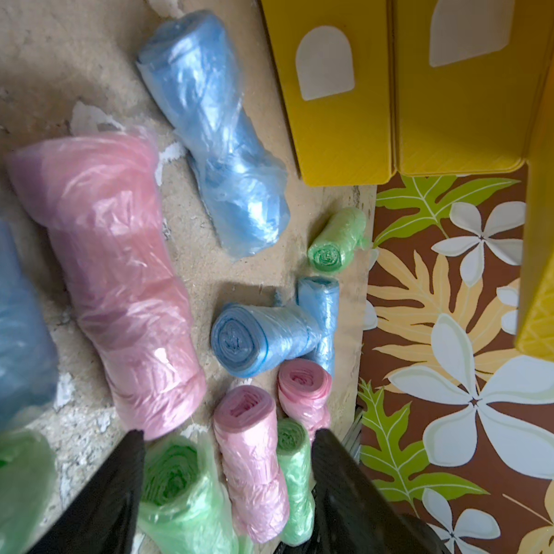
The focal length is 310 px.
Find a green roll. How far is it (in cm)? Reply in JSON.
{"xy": [342, 237], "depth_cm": 30.6}
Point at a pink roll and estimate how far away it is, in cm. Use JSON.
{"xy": [83, 181], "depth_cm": 8.5}
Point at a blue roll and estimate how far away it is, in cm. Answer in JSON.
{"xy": [258, 337], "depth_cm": 17.1}
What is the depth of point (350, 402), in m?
0.562
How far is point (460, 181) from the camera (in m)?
0.582
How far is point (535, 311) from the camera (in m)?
0.116
